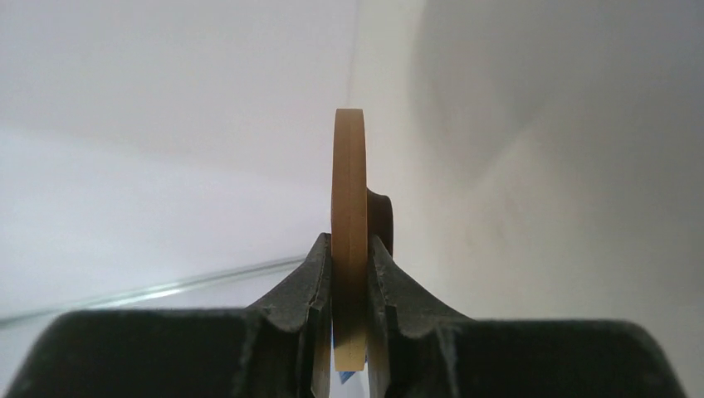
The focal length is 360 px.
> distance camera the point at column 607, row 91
10.5 centimetres
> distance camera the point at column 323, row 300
8.1 centimetres
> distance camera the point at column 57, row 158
45.8 centimetres
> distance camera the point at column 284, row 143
54.4 centimetres
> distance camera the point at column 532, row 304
16.0 centimetres
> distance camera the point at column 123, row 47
33.8 centimetres
